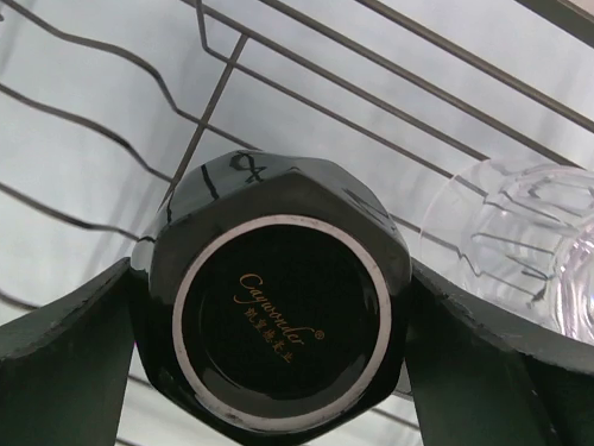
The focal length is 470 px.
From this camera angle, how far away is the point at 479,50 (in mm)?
244

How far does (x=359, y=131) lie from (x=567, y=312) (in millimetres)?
127

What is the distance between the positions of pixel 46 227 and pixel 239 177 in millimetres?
152

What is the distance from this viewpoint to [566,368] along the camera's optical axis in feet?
0.212

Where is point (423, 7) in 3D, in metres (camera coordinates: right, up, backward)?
(0.065, 0.110, -0.237)

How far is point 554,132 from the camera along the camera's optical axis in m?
0.256

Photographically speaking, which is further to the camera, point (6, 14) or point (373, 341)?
point (6, 14)

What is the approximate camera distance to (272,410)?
10.3 cm

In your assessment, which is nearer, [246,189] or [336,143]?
[246,189]

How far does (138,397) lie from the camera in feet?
0.776

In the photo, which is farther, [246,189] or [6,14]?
[6,14]

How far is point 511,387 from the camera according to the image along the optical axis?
0.078m

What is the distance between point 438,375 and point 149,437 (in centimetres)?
18.6

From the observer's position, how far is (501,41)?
245 millimetres

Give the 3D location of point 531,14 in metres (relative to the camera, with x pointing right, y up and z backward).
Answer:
(0.124, 0.110, -0.246)

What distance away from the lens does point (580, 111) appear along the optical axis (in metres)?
0.256

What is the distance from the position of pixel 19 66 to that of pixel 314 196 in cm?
18.5

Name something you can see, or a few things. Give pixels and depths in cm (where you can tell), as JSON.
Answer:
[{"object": "rack", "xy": [70, 42], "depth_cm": 21.2}, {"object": "clear glass tumbler", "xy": [556, 245]}, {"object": "small black mug", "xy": [278, 334], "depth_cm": 10.5}]
